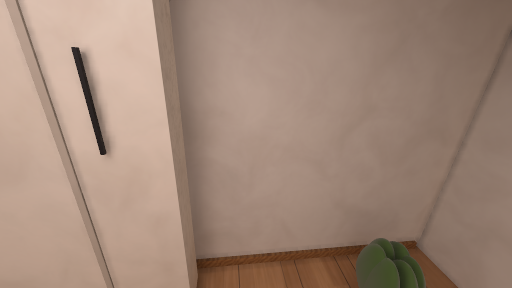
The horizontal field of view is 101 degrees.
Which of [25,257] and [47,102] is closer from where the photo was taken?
[47,102]

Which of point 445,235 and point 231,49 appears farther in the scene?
point 445,235

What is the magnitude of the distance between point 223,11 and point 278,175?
3.724 ft

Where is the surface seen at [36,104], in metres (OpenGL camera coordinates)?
(-0.923, 0.166, -0.888)

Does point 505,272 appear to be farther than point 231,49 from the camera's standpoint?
Yes

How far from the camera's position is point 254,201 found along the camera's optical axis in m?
1.692

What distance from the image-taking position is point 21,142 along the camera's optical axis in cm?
93.8

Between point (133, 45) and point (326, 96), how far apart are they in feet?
3.724

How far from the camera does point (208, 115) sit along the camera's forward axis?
54.30 inches

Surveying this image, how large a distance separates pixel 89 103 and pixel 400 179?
2183 millimetres

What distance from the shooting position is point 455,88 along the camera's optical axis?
1.532m

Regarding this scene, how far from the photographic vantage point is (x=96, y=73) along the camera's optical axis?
872mm

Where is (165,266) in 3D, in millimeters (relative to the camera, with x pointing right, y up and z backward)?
(-570, -772, -1330)

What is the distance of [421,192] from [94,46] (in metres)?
2.504

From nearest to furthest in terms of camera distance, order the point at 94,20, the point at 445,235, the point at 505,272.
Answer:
the point at 94,20, the point at 505,272, the point at 445,235

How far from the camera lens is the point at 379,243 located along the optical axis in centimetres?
124.5

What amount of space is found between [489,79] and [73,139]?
2639 millimetres

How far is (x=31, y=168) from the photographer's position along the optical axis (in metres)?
0.988

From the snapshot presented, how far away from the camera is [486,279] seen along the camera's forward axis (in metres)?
1.580

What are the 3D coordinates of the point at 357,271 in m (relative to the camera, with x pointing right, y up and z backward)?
(0.621, -0.780, -1.291)

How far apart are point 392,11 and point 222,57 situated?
3.499 feet

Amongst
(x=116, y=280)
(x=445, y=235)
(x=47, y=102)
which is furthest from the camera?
(x=445, y=235)

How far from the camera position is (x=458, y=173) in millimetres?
1759
